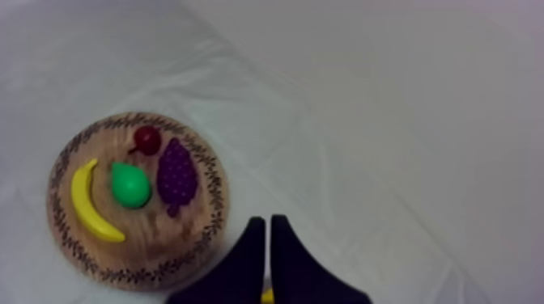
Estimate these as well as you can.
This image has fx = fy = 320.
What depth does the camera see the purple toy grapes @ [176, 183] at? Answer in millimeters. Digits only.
433
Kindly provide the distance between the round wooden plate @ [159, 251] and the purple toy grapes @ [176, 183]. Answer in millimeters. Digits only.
105
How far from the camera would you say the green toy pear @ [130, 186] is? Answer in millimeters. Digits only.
407
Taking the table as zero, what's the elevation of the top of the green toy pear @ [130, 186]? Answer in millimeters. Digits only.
53
